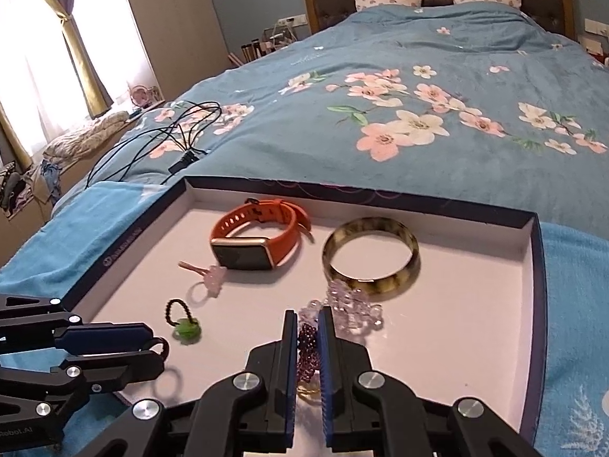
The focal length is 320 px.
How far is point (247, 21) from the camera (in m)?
2.218
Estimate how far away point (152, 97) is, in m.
2.149
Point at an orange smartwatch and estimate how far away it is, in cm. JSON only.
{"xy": [234, 252], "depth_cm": 21.1}
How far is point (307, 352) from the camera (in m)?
0.126
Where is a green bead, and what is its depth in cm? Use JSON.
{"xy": [187, 330], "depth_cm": 18.3}
